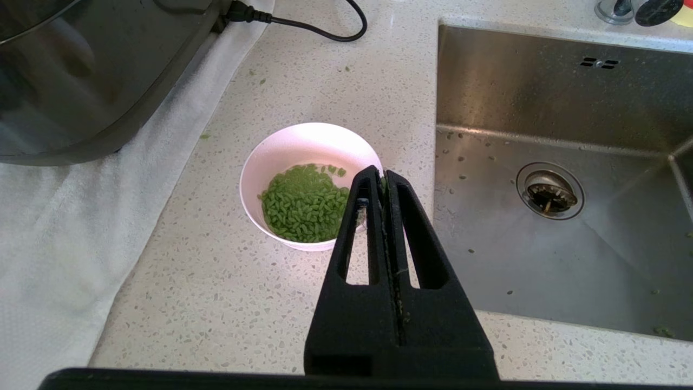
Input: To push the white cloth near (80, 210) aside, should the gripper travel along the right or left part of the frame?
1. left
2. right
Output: 1
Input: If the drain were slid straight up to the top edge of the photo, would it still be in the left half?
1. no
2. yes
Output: 1
